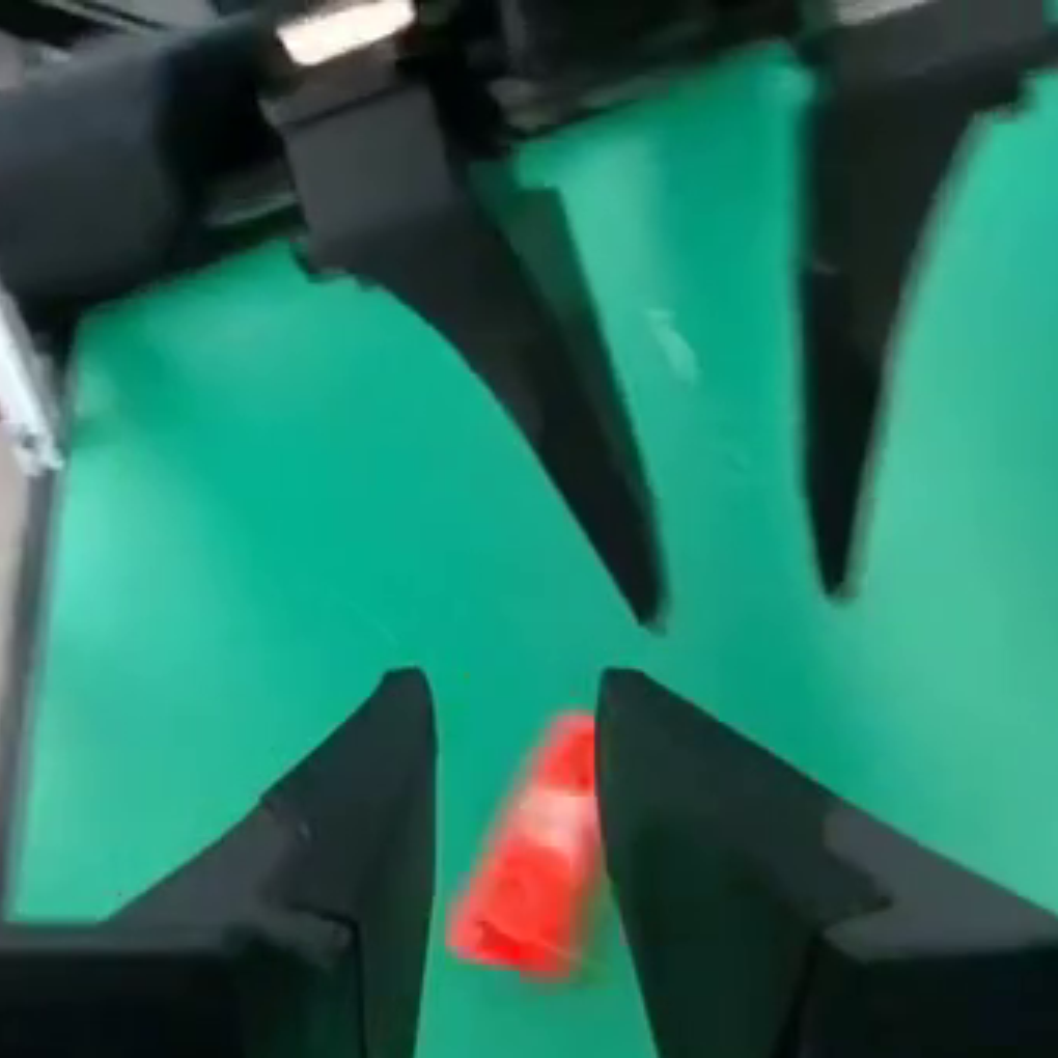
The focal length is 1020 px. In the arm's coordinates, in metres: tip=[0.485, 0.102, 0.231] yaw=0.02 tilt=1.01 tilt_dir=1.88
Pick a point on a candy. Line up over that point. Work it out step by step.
Candy: pixel (527, 854)
Where the gripper would land: (785, 1037)
Offset right in the picture ≈ -0.066 m
Offset up in the picture ≈ 0.053 m
Picture right, in the arm's axes = (cos(yaw), sin(yaw)) = (cos(0.02), sin(0.02)) = (1.000, 0.020)
Picture up, in the arm's axes = (-sin(yaw), cos(yaw)) = (-0.020, 1.000)
Move = offset right × picture right + offset up × picture up = -0.066 × (1.000, 0.020) + 0.053 × (-0.020, 1.000) = (-0.067, 0.052) m
Target = tip + move = (0.485, 0.102) + (-0.067, 0.052) = (0.418, 0.154) m
Length of the move = √((-0.067)² + 0.052²) = 0.085 m
Lined up before moving (within 0.02 m)? 0.085 ≥ 0.02, so no
